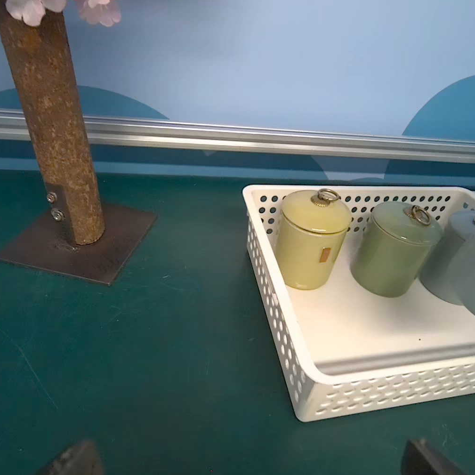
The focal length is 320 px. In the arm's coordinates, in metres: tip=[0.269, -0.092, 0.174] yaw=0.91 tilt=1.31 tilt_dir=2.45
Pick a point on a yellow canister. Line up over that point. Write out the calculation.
Yellow canister: at (316, 214)
Where the gripper would land: below the picture
Error right in the picture ~ 0.078 m
Error up in the picture ~ 0.244 m
Picture right, in the arm's axes = (cos(yaw), sin(yaw)) = (cos(0.91), sin(0.91)) = (0.614, 0.790)
Picture up, in the arm's axes = (-sin(yaw), cos(yaw)) = (-0.790, 0.614)
Move = error right * picture right + error up * picture up = 0.078 * (0.614, 0.790) + 0.244 * (-0.790, 0.614) = (-0.145, 0.211) m
Target = tip + move = (0.269, -0.092) + (-0.145, 0.211) = (0.124, 0.119) m
Length of the move = sqrt((-0.145)**2 + 0.211**2) = 0.256 m
Lined up before the move (within 0.02 m)? 0.256 >= 0.02, so no
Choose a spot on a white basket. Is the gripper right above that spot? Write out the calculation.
White basket: at (369, 351)
Where the gripper would land: below the picture
Error right in the picture ~ 0.142 m
Error up in the picture ~ 0.151 m
Picture right, in the arm's axes = (cos(yaw), sin(yaw)) = (cos(0.91), sin(0.91)) = (0.614, 0.790)
Picture up, in the arm's axes = (-sin(yaw), cos(yaw)) = (-0.790, 0.614)
Move = error right * picture right + error up * picture up = 0.142 * (0.614, 0.790) + 0.151 * (-0.790, 0.614) = (-0.032, 0.205) m
Target = tip + move = (0.269, -0.092) + (-0.032, 0.205) = (0.237, 0.113) m
Length of the move = sqrt((-0.032)**2 + 0.205**2) = 0.207 m
Lined up (within 0.02 m)? 0.207 >= 0.02, so no
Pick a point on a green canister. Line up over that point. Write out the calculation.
Green canister: at (404, 234)
Where the gripper would land: below the picture
Error right in the picture ~ 0.173 m
Error up in the picture ~ 0.235 m
Picture right, in the arm's axes = (cos(yaw), sin(yaw)) = (cos(0.91), sin(0.91)) = (0.614, 0.790)
Picture up, in the arm's axes = (-sin(yaw), cos(yaw)) = (-0.790, 0.614)
Move = error right * picture right + error up * picture up = 0.173 * (0.614, 0.790) + 0.235 * (-0.790, 0.614) = (-0.079, 0.281) m
Target = tip + move = (0.269, -0.092) + (-0.079, 0.281) = (0.190, 0.189) m
Length of the move = sqrt((-0.079)**2 + 0.281**2) = 0.292 m
Lined up before the move (within 0.02 m)? 0.292 >= 0.02, so no
